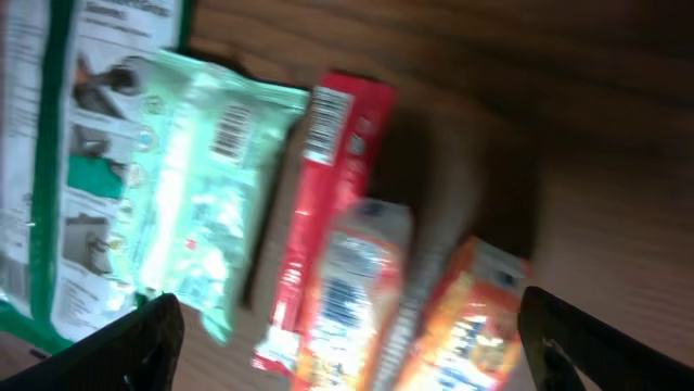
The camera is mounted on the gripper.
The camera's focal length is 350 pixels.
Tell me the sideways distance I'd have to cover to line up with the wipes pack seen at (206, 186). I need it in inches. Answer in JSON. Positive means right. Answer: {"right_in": -2.5}
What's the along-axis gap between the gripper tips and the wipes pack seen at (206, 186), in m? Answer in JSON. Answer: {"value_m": 0.079}
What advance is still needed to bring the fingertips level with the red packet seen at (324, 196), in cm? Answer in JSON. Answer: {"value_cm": 7.2}
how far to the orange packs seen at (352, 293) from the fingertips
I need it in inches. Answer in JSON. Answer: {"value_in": 0.8}
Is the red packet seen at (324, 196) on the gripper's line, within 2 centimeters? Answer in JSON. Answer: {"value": true}
